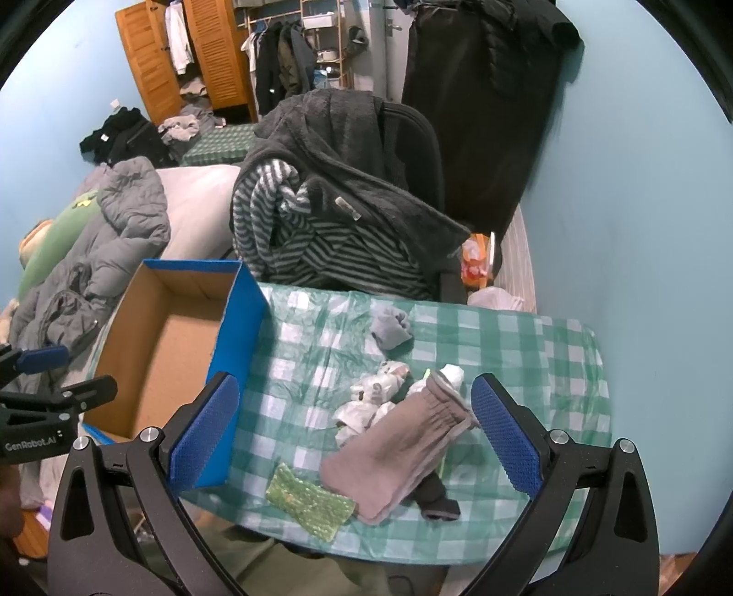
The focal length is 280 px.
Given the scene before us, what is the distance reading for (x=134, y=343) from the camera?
0.377m

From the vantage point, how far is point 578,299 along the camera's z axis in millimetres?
496

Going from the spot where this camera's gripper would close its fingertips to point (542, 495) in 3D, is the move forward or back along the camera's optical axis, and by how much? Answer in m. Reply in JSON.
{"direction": "back", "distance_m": 0.087}

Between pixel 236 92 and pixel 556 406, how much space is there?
8.727 feet

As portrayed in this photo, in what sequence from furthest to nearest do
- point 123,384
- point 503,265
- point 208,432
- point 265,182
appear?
1. point 503,265
2. point 265,182
3. point 123,384
4. point 208,432

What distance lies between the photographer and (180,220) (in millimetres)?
986

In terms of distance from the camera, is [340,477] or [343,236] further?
[343,236]

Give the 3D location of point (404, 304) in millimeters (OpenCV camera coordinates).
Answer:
(77, 11, 443)

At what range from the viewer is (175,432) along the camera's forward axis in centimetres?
6.6

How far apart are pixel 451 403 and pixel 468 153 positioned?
3.048ft

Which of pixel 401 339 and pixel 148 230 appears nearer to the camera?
pixel 401 339

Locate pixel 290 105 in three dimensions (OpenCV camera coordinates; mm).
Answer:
(-137, -404, 485)

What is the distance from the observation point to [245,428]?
1.151 feet

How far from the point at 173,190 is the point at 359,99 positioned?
1143 mm

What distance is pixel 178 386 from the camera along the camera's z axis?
15.14 inches

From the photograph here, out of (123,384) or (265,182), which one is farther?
(265,182)

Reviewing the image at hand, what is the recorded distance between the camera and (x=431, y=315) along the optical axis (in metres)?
0.431

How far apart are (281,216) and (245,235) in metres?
0.091

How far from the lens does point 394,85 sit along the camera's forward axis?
2193 mm

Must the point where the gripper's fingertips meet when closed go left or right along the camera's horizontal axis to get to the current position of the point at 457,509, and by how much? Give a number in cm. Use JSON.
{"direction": "right", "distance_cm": 12.1}

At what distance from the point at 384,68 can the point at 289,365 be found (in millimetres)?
2772

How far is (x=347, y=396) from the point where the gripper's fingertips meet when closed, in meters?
0.264

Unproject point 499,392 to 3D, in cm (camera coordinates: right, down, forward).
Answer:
(5.2, 3.5, 8.8)

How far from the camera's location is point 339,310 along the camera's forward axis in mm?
445

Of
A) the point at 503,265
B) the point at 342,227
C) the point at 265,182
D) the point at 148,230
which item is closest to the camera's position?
the point at 265,182

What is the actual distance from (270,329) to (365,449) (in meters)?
0.243

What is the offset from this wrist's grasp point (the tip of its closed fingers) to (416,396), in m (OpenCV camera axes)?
(0.065, 0.072, 0.160)
